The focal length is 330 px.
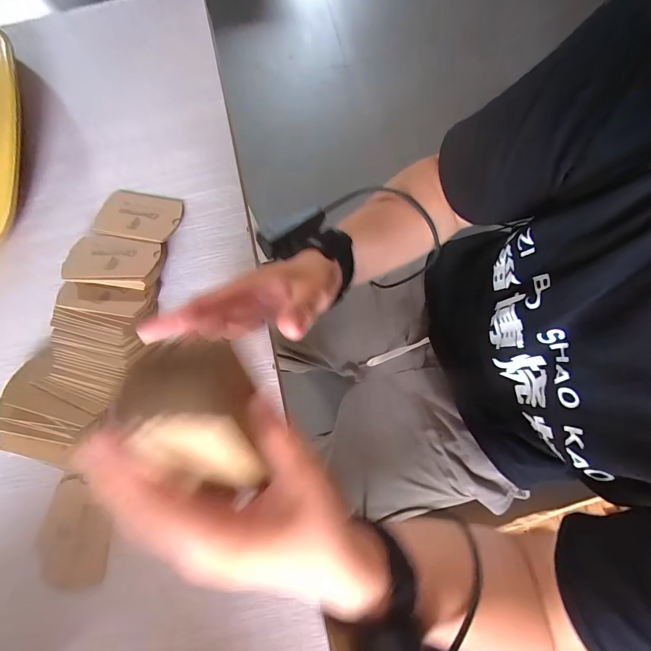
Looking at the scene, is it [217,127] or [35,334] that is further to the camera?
[217,127]

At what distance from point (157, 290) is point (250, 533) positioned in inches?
11.04

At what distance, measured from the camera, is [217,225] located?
0.38 meters

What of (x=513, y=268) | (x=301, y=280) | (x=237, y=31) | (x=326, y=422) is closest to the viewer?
(x=301, y=280)

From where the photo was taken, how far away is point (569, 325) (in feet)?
0.85

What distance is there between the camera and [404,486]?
0.47 metres

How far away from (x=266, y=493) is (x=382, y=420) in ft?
1.22

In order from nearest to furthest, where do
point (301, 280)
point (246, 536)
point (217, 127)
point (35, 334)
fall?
point (246, 536)
point (301, 280)
point (35, 334)
point (217, 127)

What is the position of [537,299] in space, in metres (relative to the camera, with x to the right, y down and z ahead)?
(0.181, -0.022, 0.280)

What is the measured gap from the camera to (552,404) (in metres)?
0.30

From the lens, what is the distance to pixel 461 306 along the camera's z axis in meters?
0.50

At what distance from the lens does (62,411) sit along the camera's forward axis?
316 mm

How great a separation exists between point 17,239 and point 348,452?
514 mm

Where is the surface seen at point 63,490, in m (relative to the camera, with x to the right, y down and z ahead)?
(-0.256, 0.161, 0.324)

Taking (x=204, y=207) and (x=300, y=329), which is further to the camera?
(x=204, y=207)

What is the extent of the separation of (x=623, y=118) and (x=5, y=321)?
0.61 m

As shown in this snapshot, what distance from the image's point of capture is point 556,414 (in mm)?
294

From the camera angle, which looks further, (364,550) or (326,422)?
(326,422)

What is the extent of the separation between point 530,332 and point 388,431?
0.945 ft

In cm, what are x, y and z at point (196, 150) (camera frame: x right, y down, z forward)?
(-15.5, -21.2, 39.9)

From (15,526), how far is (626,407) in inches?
21.10

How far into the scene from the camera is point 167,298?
0.37 m

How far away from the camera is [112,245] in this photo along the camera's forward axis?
0.36 metres
